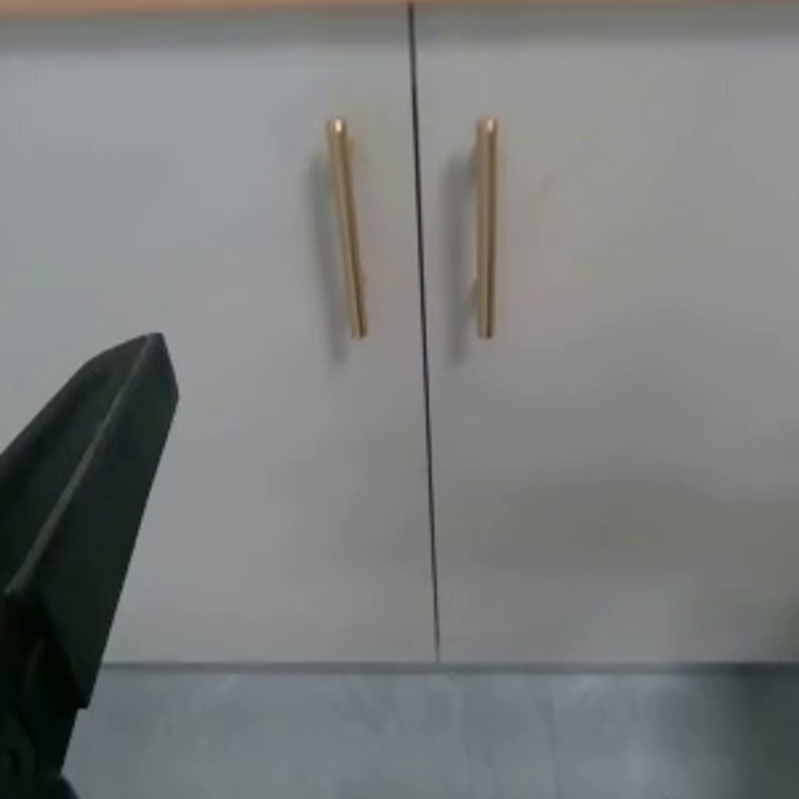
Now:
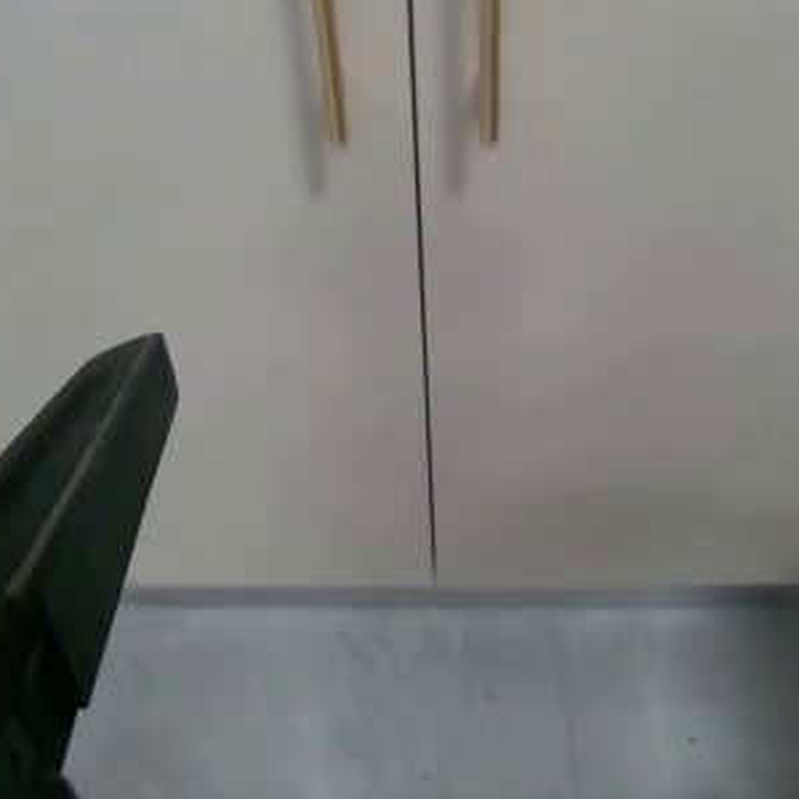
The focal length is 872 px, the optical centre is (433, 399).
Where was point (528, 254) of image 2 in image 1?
[520, 408]
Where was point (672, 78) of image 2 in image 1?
[641, 282]
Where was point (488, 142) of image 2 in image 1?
[485, 336]
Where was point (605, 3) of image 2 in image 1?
[584, 229]
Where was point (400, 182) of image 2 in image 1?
[410, 355]
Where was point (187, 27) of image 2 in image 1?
[232, 245]
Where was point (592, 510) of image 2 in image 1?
[578, 602]
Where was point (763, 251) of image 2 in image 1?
[722, 406]
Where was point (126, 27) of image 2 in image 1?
[180, 244]
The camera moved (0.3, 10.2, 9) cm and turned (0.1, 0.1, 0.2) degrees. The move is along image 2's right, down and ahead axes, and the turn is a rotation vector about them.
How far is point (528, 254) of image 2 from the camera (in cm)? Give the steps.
In image 1: (520, 408)
Lens distortion: small
Corrected for the turn = (520, 408) rotated by (-0.1, -0.1, -0.2) degrees = (518, 409)
Shift in y = 409 - 254 = 155 px
Pixels from centre = 409 - 399 = 10 px
Depth = (focal length × move down - pixels from centre × move ahead) / shift = (872 × 10.2 - 10 × 9) / 155 = (8894.4 - 90) / 155 = 8804.4 / 155 = 56.8 cm
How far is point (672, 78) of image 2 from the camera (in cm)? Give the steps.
In image 1: (641, 282)
Lens distortion: small
Corrected for the turn = (641, 282) rotated by (-0.1, -0.1, -0.2) degrees = (639, 283)
Shift in y = 283 - 78 = 205 px
Pixels from centre = 283 - 399 = -116 px
Depth = (focal length × move down - pixels from centre × move ahead) / shift = (872 × 10.2 - (-116) × 9) / 205 = (8894.4 - (-1044)) / 205 = 9938.4 / 205 = 48.5 cm
